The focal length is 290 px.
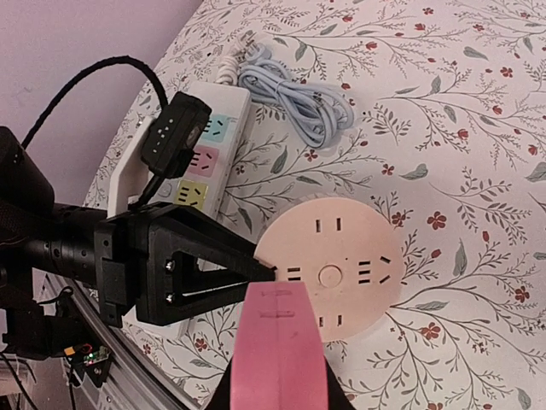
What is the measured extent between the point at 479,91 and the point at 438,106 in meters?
0.054

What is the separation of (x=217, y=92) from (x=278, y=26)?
0.183 m

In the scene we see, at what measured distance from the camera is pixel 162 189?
30.6 centimetres

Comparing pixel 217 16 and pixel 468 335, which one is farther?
pixel 217 16

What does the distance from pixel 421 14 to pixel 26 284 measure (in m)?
0.531

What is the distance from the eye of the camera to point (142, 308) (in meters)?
0.158

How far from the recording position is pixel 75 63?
1.396ft

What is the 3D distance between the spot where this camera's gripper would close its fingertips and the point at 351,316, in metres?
0.102

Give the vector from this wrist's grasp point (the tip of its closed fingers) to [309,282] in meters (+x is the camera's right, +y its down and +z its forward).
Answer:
(0.021, -0.004, 0.084)

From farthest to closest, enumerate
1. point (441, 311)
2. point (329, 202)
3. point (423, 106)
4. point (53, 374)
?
1. point (53, 374)
2. point (423, 106)
3. point (441, 311)
4. point (329, 202)

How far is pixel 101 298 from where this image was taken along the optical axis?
14.0 cm

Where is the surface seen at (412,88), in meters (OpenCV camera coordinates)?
(0.151, -0.126, 0.277)

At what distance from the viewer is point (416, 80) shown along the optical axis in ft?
0.912

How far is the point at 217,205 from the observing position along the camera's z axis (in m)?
0.316

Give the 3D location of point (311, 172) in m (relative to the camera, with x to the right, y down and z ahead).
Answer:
(0.039, -0.032, 0.298)

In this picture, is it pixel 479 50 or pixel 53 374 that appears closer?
pixel 479 50

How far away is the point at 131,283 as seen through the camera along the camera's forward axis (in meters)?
0.148

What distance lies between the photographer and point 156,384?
29.7 centimetres

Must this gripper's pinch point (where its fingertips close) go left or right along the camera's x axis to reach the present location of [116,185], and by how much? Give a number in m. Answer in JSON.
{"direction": "left", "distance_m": 0.097}

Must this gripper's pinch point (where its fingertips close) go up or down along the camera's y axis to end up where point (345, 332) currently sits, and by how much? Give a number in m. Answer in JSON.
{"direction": "down", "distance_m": 0.034}

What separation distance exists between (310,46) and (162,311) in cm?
36.5

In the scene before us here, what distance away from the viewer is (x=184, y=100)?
0.168 meters

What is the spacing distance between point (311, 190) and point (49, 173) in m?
0.501

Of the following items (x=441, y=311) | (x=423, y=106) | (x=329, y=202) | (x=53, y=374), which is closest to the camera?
(x=329, y=202)

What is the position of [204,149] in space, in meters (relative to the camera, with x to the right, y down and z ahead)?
(-0.078, -0.061, 0.315)

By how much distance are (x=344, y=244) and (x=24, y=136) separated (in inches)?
22.18
